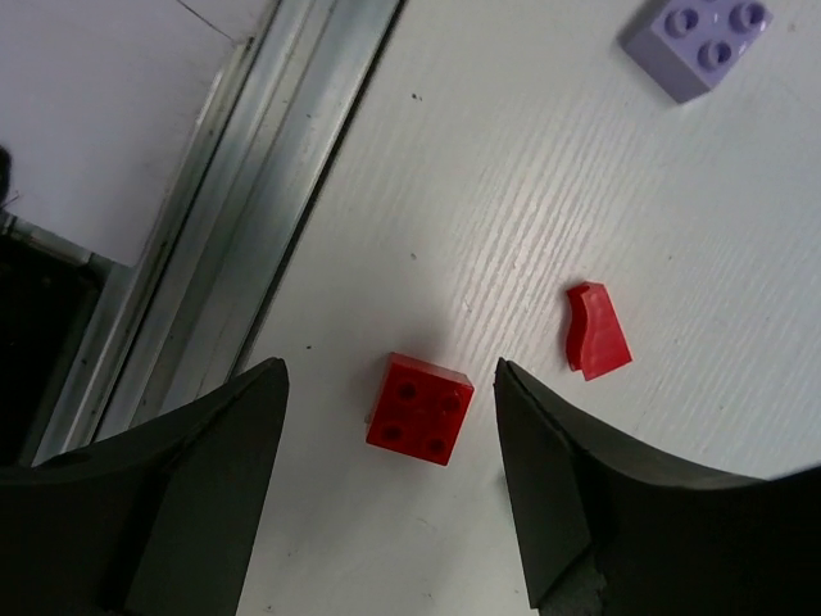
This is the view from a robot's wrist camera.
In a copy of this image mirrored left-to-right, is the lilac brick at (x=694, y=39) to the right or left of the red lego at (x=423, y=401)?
left
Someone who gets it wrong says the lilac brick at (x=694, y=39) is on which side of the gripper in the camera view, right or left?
left
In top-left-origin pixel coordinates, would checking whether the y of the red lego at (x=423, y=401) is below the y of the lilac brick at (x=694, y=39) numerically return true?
no
